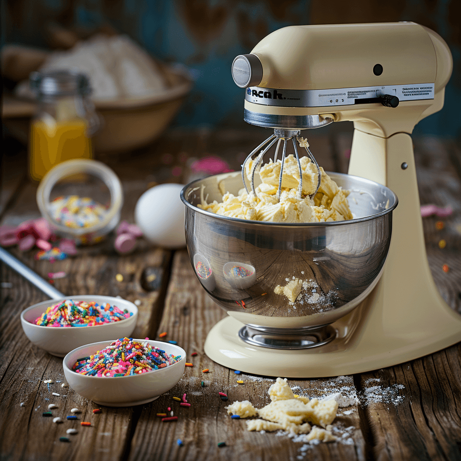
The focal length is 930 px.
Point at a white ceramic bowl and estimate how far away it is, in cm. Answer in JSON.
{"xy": [123, 383], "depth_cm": 73.2}
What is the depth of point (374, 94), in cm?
78.1
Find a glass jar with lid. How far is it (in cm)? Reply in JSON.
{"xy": [61, 119], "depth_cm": 131.4}
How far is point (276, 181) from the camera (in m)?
0.810
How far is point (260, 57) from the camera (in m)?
0.747
